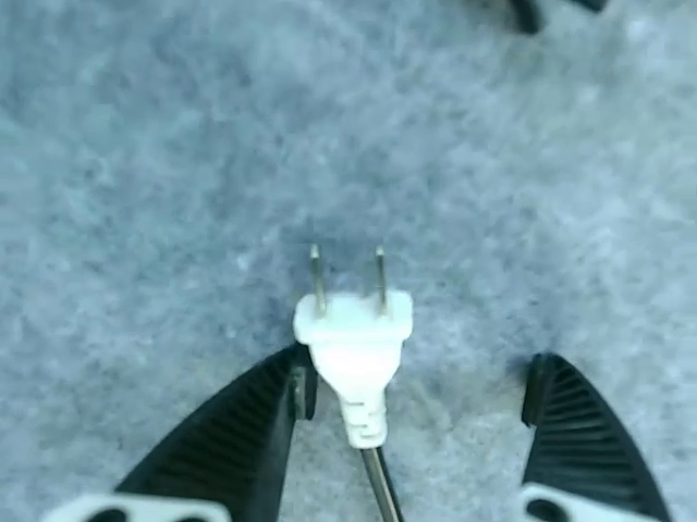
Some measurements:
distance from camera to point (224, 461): 3 in
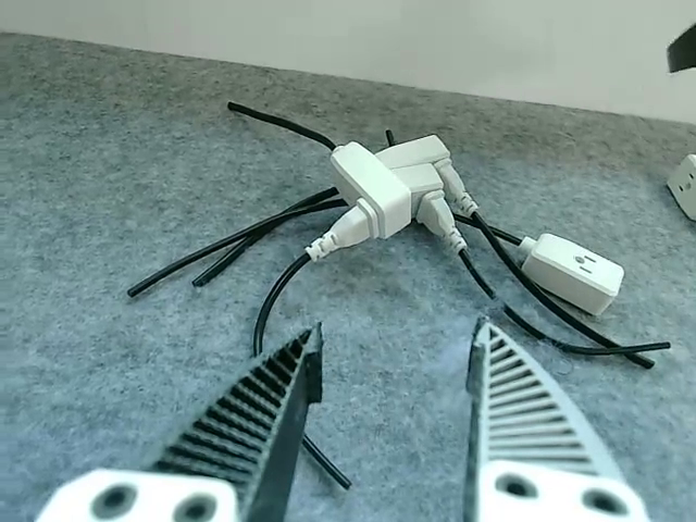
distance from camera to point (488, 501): 3 in
